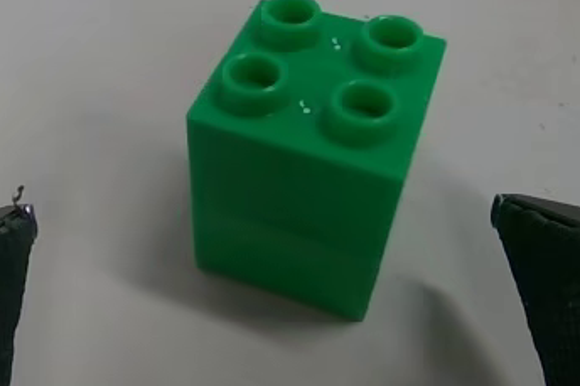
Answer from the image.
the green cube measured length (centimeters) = 4.6
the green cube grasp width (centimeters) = 3.1
